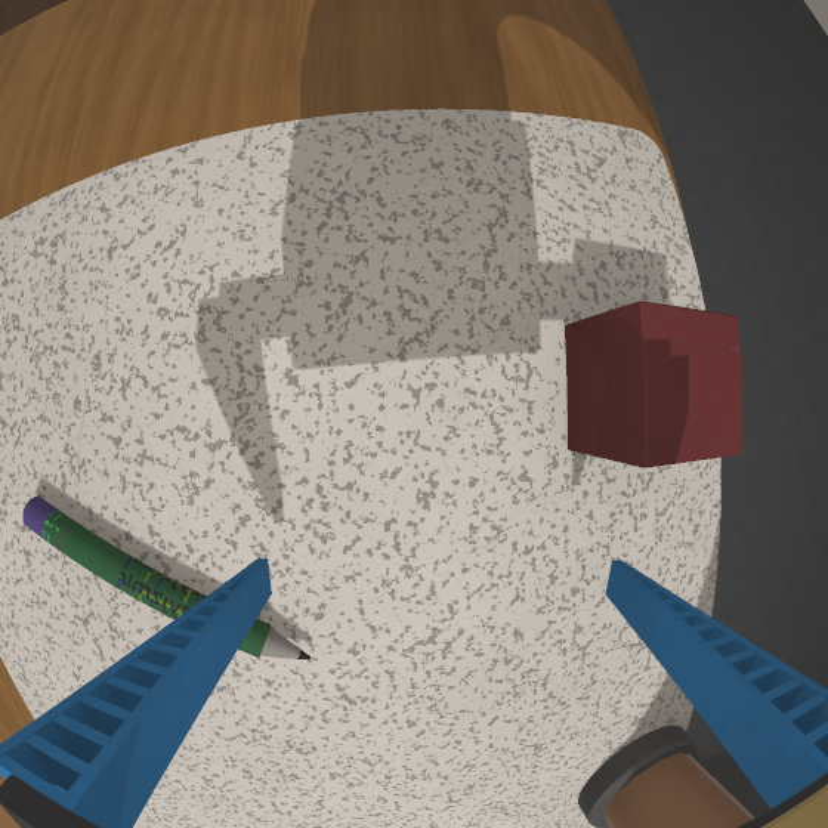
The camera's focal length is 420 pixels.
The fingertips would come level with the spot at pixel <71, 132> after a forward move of 1.9 cm.
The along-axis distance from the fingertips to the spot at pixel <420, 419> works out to 3.6 cm.
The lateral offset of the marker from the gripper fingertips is 11.2 cm to the left.
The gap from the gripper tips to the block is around 8.8 cm.
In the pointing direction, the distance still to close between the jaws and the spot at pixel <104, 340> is 1.9 cm.
